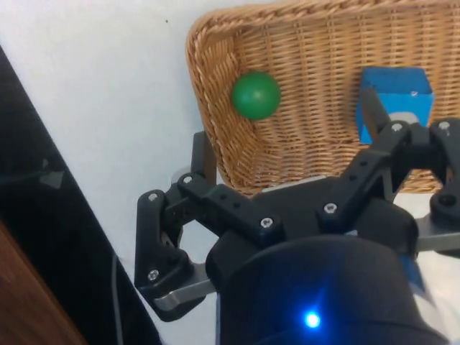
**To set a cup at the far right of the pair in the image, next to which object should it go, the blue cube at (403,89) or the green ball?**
The blue cube.

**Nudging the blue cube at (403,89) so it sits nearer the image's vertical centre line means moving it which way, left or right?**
Left.

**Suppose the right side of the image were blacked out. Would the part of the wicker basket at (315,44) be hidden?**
Yes.

